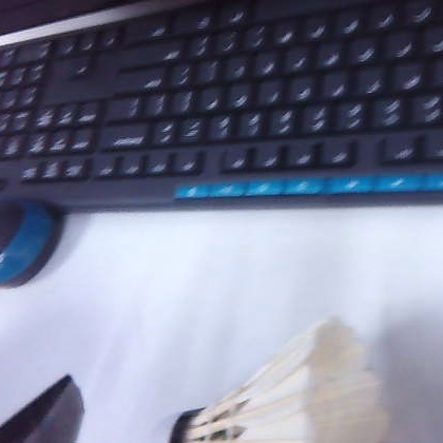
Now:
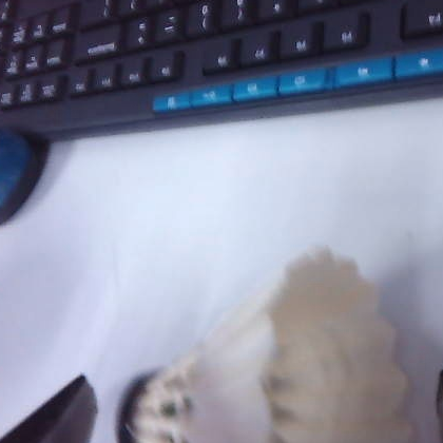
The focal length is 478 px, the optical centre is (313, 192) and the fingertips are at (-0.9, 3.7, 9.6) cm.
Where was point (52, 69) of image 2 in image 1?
[78, 152]
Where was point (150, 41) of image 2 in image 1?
[174, 140]
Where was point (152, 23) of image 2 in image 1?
[177, 126]
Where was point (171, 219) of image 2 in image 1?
[188, 287]
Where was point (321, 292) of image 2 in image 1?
[339, 348]
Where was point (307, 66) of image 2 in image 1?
[307, 175]
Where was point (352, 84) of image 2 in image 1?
[343, 192]
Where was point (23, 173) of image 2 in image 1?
[47, 240]
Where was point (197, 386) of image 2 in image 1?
[245, 416]
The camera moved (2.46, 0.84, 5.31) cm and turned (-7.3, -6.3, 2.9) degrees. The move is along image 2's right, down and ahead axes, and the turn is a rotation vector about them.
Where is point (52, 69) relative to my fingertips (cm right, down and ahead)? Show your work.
Match in image 1: (78, 152)
Lens distortion: small
Without the rotation = (78, 152) rotated by (7.3, 6.3, -2.9) degrees = (134, 103)
Parallax in x = 134 − 52 = 82 px
Pixels from centre = 134 − 313 = -179 px
Depth = (focal length × move right − pixels from centre × move ahead) / parallax = (478 × 2.46 − (-179) × 5.31) / 82 = (1175.88 − (-950.49)) / 82 = 2126.37 / 82 = 25.9 cm
Right of the camera = (x − centre x) × depth / focal length = (52 − 313) × 25.9 / 478 = -14.1 cm
Down from the camera = (y − centre y) × depth / focal length = (69 − 192) × 25.9 / 478 = -6.7 cm
Offset = (right, down, depth) − fingertips = (-14.1, -6.7, 25.9) − (-0.9, 3.7, 9.6) = (-13.2, -10.4, 16.3) cm
Between the fingers? no
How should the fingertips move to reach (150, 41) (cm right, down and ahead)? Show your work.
Match in image 1: (174, 140)
Lens distortion: small
Without the rotation = (174, 140) rotated by (7.3, 6.3, -2.9) degrees = (223, 85)
Parallax in x = 223 − 150 = 73 px
Pixels from centre = 223 − 313 = -90 px
Depth = (focal length × move right − pixels from centre × move ahead) / parallax = (478 × 2.46 − (-90) × 5.31) / 73 = (1175.88 − (-477.9)) / 73 = 1653.78 / 73 = 22.7 cm
Right of the camera = (x − centre x) × depth / focal length = (150 − 313) × 22.7 / 478 = -7.7 cm
Down from the camera = (y − centre y) × depth / focal length = (41 − 192) × 22.7 / 478 = -7.2 cm
Offset = (right, down, depth) − fingertips = (-7.7, -7.2, 22.7) − (-0.9, 3.7, 9.6) = (-6.8, -10.9, 13.1) cm
Between the fingers? no
